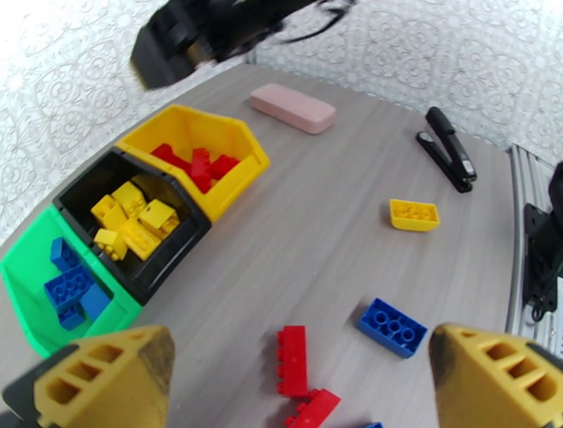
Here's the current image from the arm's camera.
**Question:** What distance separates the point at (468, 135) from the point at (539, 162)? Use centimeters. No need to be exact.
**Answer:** 21 cm.

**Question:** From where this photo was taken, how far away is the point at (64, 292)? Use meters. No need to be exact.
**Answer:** 0.22 m.

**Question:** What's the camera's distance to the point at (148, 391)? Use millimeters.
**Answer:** 69 mm.

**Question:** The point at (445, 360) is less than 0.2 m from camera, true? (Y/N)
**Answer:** Y.

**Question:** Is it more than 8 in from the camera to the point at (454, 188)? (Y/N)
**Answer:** Y.

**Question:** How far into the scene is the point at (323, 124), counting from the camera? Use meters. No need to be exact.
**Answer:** 0.48 m.

